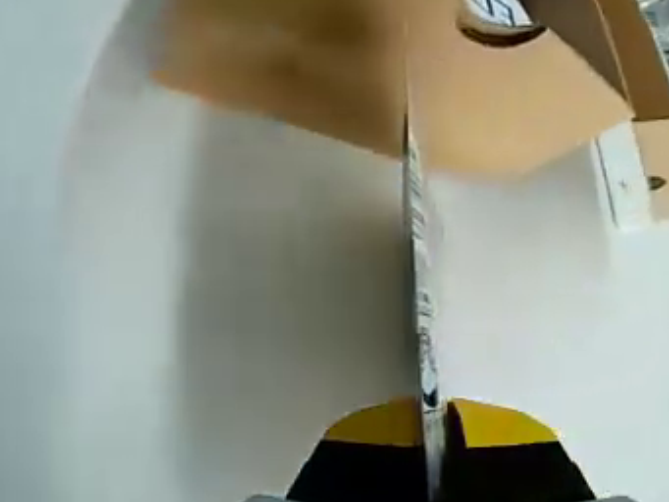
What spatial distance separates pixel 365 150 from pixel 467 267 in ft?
0.236

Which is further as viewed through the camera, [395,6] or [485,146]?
[485,146]

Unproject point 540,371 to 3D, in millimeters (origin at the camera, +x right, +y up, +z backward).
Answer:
(106, -66, -193)

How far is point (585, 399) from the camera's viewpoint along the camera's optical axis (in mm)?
208

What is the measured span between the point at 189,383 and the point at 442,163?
5.53 inches

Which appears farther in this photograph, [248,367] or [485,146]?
[485,146]

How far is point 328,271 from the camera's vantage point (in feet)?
0.501

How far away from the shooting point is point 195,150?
137 mm

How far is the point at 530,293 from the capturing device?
203 mm

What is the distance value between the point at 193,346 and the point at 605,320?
254mm

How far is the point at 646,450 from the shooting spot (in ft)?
0.777

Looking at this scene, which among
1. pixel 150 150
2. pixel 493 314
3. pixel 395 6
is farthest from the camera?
pixel 493 314

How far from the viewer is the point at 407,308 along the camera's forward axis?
16.5 centimetres

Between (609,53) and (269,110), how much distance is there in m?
0.145

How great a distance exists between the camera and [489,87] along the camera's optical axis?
0.129m

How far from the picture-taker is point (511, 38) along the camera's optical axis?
10.9 cm

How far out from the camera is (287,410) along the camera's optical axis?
0.437 feet

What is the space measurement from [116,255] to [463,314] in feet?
0.466

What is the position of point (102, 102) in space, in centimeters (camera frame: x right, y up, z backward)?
(-8.4, 4.8, -12.3)

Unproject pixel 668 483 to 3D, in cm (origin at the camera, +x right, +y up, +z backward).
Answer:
(29.7, -23.7, -25.2)

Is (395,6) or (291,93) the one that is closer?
(395,6)

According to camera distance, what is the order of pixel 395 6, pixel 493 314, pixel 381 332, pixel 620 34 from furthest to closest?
1. pixel 620 34
2. pixel 493 314
3. pixel 381 332
4. pixel 395 6

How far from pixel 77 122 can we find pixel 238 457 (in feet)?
0.396
